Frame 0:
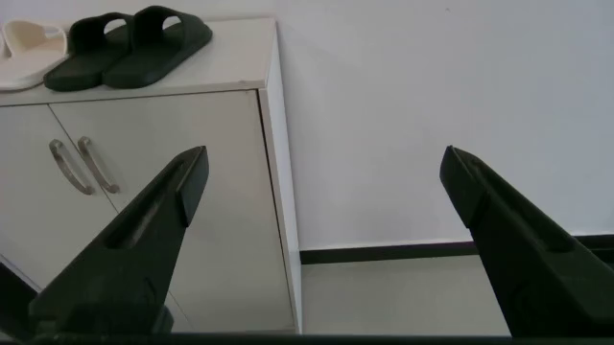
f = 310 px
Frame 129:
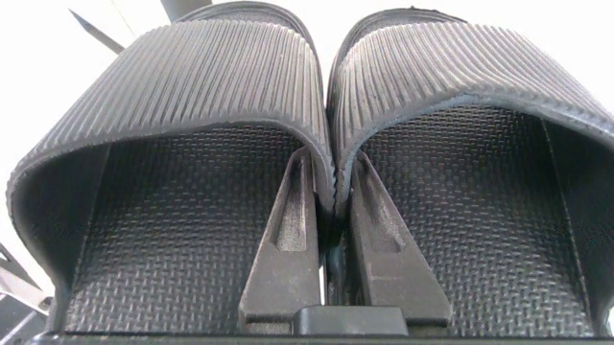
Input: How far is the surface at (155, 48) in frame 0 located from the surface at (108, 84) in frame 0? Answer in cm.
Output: 7.6 centimeters
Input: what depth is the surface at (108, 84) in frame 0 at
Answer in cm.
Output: 33.3 centimeters
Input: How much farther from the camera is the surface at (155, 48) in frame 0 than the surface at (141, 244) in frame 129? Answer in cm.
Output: 26.5 centimeters
